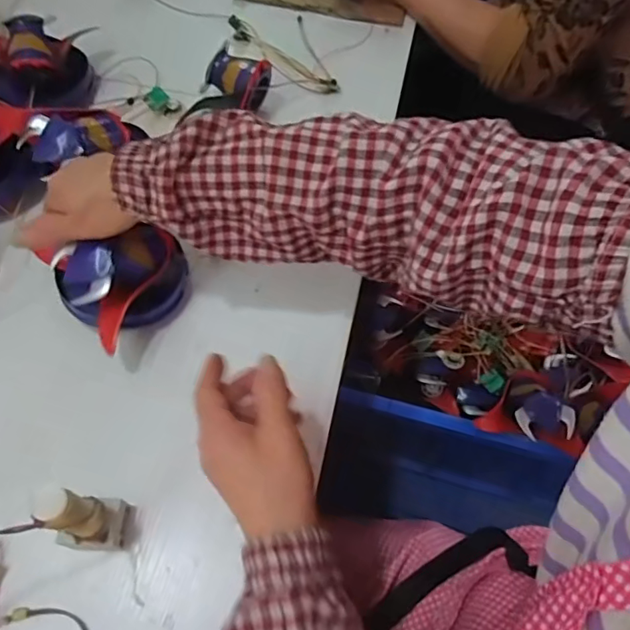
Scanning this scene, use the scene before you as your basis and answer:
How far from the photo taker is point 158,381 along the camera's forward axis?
43.8 cm

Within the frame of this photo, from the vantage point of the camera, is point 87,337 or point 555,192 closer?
point 555,192

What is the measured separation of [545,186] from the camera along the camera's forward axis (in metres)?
0.28

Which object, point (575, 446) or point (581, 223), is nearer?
point (581, 223)

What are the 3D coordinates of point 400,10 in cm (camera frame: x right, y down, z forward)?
(10.8, -38.4, 70.0)

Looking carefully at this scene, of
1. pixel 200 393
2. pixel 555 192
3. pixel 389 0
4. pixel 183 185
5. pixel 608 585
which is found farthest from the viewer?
pixel 389 0

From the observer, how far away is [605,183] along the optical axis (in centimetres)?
26.7

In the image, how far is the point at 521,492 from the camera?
0.73 m

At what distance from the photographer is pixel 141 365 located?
1.443 feet

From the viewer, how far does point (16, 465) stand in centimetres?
38.1

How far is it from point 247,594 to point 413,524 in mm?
368

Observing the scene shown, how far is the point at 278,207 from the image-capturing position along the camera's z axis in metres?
0.35

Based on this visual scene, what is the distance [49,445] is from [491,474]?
60.3cm

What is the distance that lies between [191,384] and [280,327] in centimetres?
9.3

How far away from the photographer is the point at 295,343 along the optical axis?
0.46 m

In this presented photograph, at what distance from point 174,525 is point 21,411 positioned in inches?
6.22

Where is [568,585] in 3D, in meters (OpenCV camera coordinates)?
(0.134, 0.144, 0.262)

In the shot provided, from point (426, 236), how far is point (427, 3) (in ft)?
1.61

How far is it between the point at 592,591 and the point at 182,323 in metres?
0.36

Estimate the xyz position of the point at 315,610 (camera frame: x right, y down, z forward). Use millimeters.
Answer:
(0, 148, 245)

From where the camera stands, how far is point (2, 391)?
420mm

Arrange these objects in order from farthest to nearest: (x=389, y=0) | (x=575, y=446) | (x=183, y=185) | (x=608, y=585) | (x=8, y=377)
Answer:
(x=389, y=0) > (x=575, y=446) > (x=8, y=377) > (x=183, y=185) > (x=608, y=585)

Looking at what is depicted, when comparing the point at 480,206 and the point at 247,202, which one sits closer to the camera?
the point at 480,206
